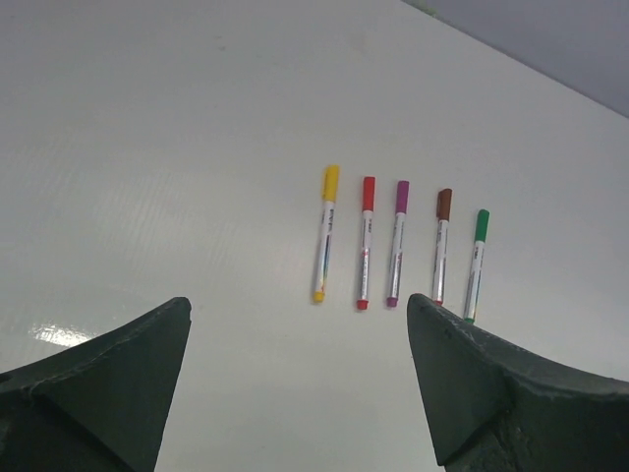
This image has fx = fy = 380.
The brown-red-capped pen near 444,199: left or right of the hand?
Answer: right
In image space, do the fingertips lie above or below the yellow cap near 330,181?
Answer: below
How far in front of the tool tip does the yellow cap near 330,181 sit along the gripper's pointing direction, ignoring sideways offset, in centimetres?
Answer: 22.0 centimetres
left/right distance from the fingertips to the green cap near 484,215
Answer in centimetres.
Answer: 20.3 centimetres right
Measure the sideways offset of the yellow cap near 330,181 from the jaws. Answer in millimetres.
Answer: 21 millimetres right
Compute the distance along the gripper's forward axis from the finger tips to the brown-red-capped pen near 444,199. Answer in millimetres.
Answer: 239 millimetres
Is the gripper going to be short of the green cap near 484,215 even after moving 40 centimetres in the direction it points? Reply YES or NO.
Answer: NO
